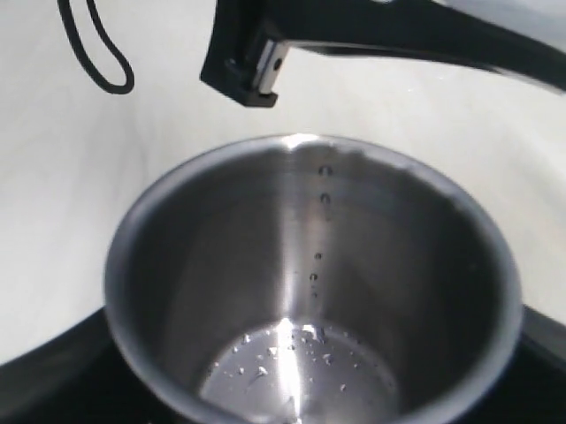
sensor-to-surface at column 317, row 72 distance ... 14 in.
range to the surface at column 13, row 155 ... 10 in.
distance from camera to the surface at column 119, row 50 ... 14 in.
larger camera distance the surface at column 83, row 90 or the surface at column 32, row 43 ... The surface at column 32, row 43.
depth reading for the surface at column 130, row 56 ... 14 in.
